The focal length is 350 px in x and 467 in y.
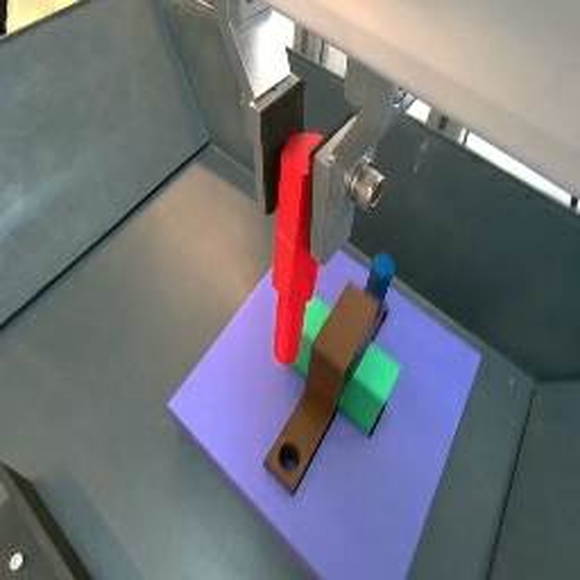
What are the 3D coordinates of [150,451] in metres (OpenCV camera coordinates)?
(-0.138, 0.127, 0.366)

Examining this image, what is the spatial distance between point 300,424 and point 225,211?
0.29 m

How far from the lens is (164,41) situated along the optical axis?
0.55 metres

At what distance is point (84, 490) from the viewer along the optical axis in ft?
1.14

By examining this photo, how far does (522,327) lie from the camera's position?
410 millimetres

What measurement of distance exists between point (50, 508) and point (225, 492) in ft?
0.55

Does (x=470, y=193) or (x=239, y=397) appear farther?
(x=470, y=193)

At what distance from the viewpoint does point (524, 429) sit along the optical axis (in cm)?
39.8

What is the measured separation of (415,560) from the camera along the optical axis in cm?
33.3

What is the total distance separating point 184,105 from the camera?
56.8 cm

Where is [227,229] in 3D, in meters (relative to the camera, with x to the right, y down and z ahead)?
(-0.081, -0.064, 0.509)

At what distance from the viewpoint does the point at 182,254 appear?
486mm

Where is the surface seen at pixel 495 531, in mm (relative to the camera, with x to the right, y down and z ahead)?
(210, 180, 348)

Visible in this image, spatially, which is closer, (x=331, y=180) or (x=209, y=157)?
(x=331, y=180)

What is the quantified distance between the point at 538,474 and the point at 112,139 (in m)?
0.60

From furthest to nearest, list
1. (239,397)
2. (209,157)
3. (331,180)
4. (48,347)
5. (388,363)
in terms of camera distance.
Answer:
(209,157) > (48,347) > (239,397) > (388,363) > (331,180)

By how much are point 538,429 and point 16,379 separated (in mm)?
577

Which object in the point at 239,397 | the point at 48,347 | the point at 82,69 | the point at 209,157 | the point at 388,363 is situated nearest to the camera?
the point at 388,363

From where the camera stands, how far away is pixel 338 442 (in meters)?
0.33

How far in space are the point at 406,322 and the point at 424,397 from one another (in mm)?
66

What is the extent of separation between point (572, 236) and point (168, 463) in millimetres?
439

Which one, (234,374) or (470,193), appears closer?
(234,374)

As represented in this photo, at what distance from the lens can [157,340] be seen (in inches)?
16.72
